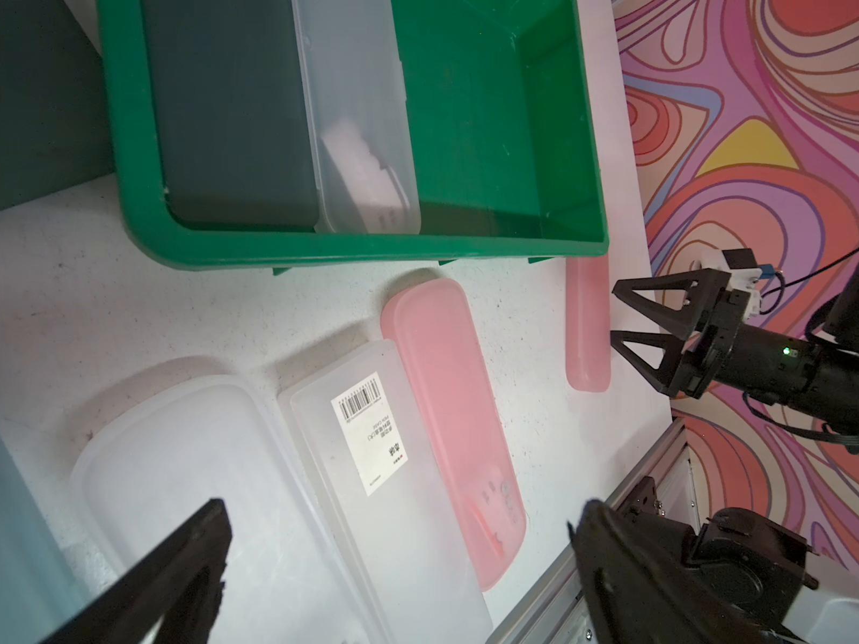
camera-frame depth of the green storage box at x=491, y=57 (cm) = 34.8
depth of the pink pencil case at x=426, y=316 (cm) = 24.8
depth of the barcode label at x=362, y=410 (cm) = 19.9
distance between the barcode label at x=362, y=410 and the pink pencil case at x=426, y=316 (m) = 0.080
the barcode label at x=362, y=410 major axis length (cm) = 5.5
